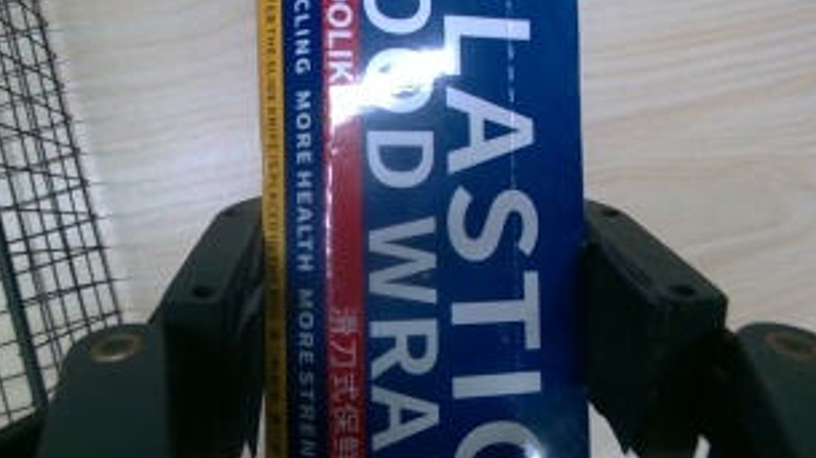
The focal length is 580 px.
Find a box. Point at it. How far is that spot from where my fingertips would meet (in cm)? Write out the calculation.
Where the fingertips would meet: pixel (408, 242), depth ≈ 11.4 cm
Box: pixel (426, 411), depth ≈ 8.1 cm
Ahead = object depth − fingertip depth = 8.1 − 11.4 = -3.3 cm
Right of the fingertips ≈ 0.0 cm
Down from the fingertips ≈ 2.2 cm
Distance = √(ahead² + right² + down²) = √((-3.3)² + 0.0² + 2.2²) = 4.0 cm
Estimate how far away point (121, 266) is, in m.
0.23
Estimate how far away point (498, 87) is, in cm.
8.6
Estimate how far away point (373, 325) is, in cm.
8.1
